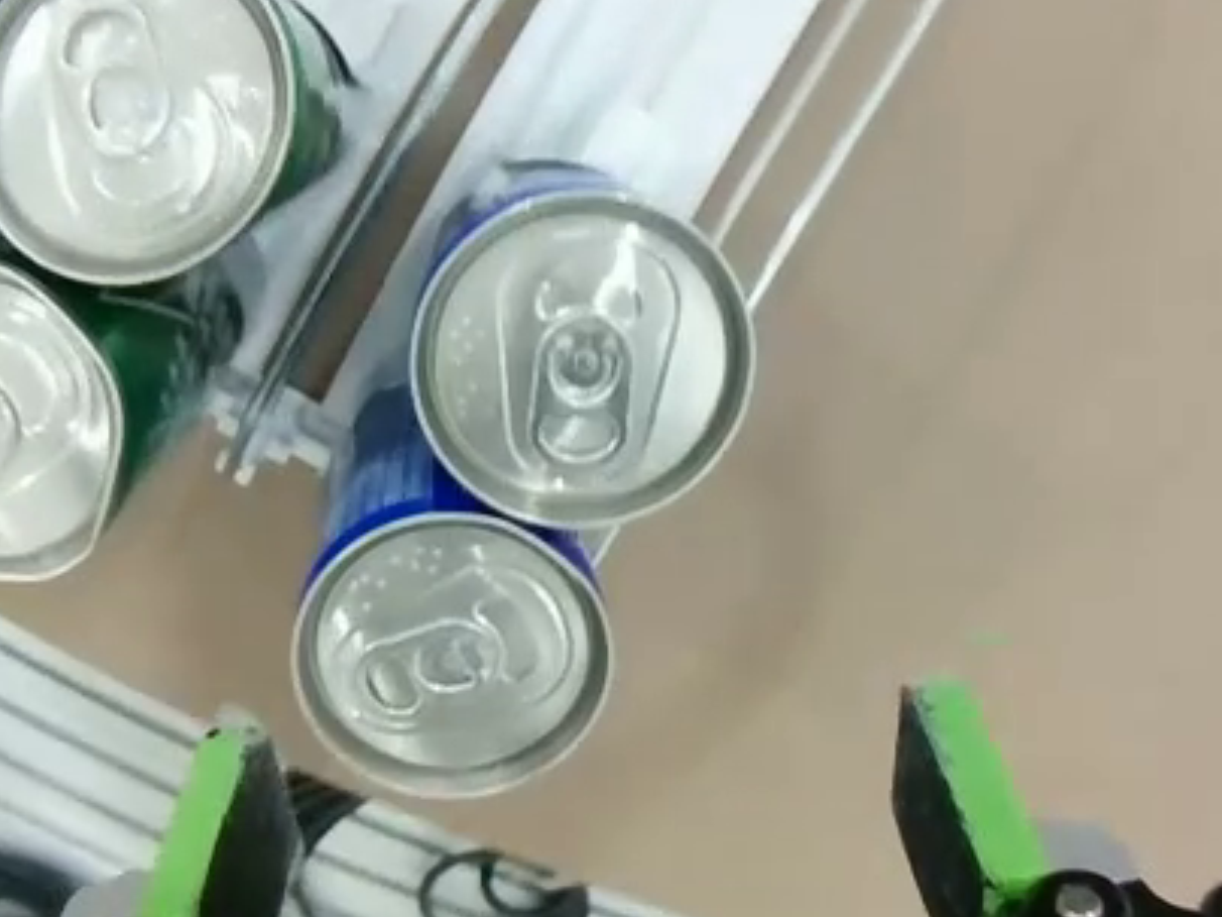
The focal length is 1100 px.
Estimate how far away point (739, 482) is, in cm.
32.6
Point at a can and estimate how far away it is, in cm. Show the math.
Location: (449, 643)
Opposite edges: (327, 533), (573, 748)
Span in pixels = sqrt((573 - 327)**2 + (748 - 533)**2) = 327 px
Actual span ~ 5.4 cm
Depth = focal length * actual span / span in pixels = 1100 * 5.4 / 327 = 18.2 cm
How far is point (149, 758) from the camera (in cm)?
46.4
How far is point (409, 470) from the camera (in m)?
0.177
